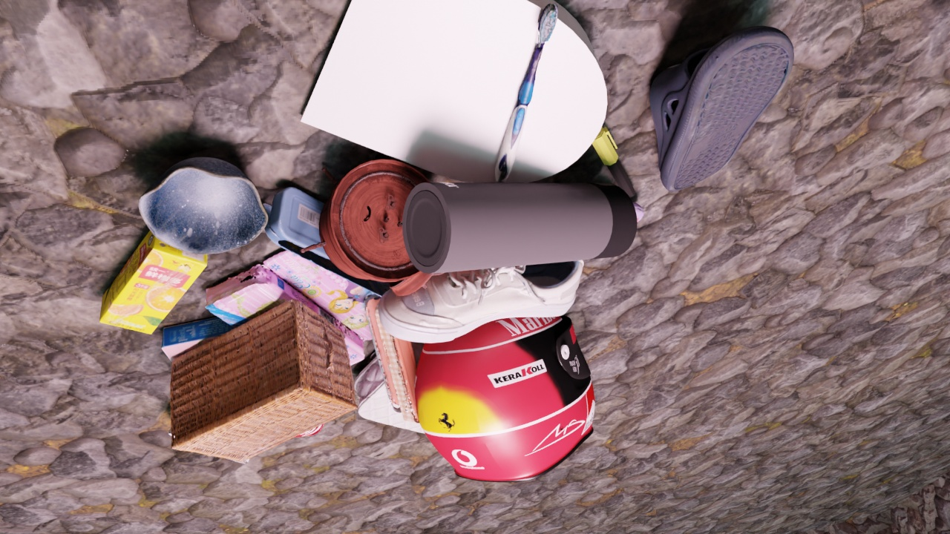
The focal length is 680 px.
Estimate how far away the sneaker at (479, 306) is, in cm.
75.3
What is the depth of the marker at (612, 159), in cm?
76.7
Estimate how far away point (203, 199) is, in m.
0.616
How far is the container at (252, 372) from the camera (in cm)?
80.1
